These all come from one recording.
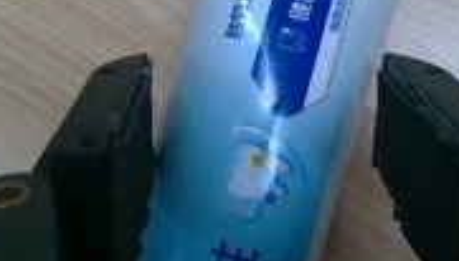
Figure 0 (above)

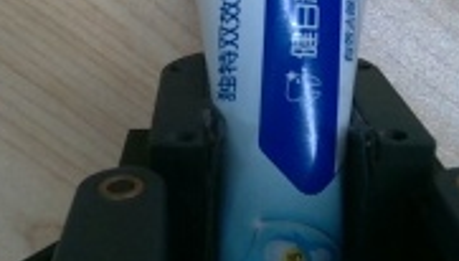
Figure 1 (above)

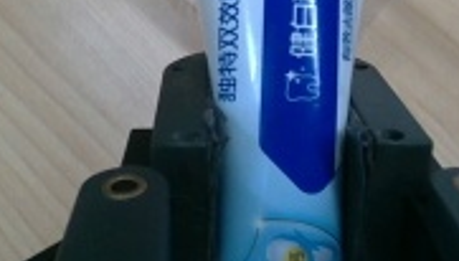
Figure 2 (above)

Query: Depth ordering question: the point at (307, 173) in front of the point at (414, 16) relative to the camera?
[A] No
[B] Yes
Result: B
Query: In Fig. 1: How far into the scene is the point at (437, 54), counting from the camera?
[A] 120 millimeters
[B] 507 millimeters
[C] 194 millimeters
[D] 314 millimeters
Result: A
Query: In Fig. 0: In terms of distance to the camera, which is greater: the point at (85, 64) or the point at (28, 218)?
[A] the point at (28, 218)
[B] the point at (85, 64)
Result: B
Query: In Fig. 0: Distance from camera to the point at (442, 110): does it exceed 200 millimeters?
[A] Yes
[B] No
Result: B
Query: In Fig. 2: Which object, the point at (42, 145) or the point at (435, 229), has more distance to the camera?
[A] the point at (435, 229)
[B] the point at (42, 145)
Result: B
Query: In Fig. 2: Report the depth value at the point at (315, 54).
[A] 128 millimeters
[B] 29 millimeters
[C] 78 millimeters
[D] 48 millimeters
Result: C
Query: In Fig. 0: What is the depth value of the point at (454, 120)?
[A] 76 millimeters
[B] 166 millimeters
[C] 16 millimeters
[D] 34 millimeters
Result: A
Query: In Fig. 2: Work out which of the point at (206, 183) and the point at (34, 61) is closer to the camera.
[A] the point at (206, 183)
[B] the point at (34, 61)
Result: A
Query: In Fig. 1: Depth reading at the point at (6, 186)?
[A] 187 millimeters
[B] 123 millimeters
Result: B
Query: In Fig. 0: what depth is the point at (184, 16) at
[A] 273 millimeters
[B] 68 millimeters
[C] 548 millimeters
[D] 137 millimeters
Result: D
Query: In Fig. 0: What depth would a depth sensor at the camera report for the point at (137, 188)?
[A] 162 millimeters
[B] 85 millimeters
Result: B
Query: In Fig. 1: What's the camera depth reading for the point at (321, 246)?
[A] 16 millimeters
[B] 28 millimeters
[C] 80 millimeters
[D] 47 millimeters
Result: C
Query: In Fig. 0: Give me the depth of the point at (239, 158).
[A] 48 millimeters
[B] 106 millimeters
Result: B
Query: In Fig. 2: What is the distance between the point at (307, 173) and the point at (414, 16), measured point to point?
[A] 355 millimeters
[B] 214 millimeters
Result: B
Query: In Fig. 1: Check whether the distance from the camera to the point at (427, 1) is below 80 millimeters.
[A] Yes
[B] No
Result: B
